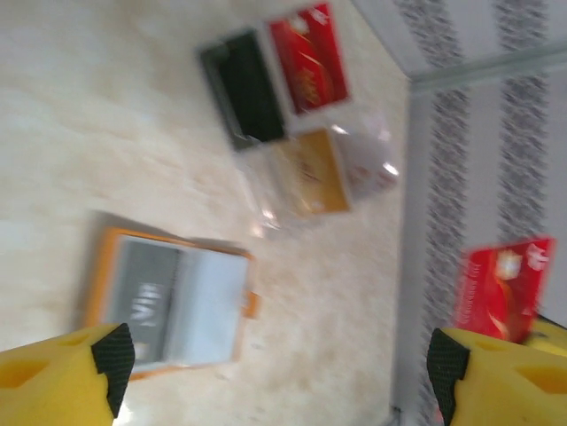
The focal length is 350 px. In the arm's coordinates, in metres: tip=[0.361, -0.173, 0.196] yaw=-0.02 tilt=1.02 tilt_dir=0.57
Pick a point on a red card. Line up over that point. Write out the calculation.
Red card: pixel (304, 35)
Spot straight below the gripper: (31, 278)
Gap right in the image ≈ 0.170 m
Gap up in the image ≈ 0.195 m
Image right, in the arm's axes = (cos(yaw), sin(yaw)) = (cos(-0.02), sin(-0.02)) = (1.000, -0.020)
Image up, in the arm's axes = (-sin(yaw), cos(yaw)) = (0.020, 1.000)
Move = gap right × image right + gap up × image up = 0.170 × (1.000, -0.020) + 0.195 × (0.020, 1.000) = (0.174, 0.192) m
New position = tip + move = (0.361, -0.173) + (0.174, 0.192) = (0.535, 0.019) m
Distance to move = √(0.174² + 0.192²) = 0.259 m
Lined up to begin with (within 0.02 m)? 0.259 ≥ 0.02, so no
